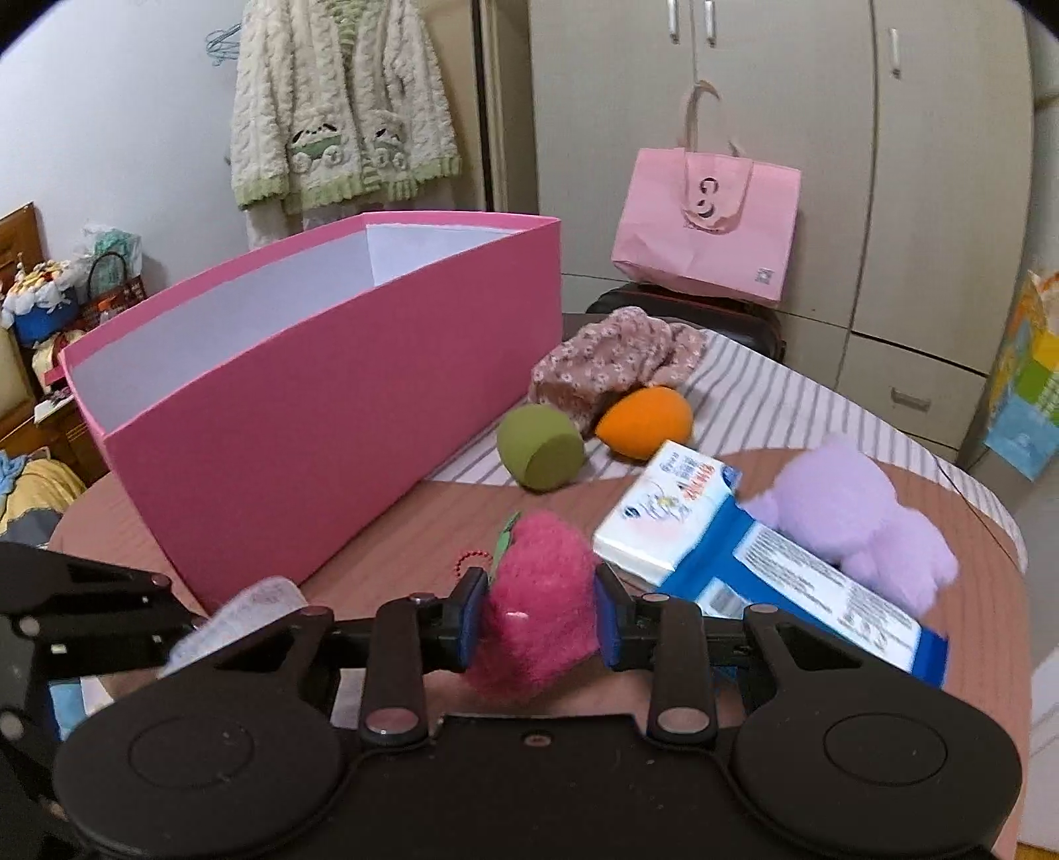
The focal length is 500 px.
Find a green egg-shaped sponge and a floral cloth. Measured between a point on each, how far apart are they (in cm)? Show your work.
Green egg-shaped sponge: at (538, 443), depth: about 23.2 cm
Floral cloth: at (630, 350), depth: about 24.8 cm
Offset in the image plane: about 6.8 cm
Depth offset = 24.8 - 23.2 = 1.6 cm
Distance = sqrt(offset in the image plane^2 + depth offset^2) = sqrt(6.8^2 + 1.6^2) = 7.0 cm
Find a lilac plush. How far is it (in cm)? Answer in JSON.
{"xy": [828, 500], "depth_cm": 19.6}
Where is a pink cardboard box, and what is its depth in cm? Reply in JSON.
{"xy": [270, 401], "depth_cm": 16.4}
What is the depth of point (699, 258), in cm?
76.2
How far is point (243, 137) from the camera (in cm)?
71.3
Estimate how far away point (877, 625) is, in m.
0.15
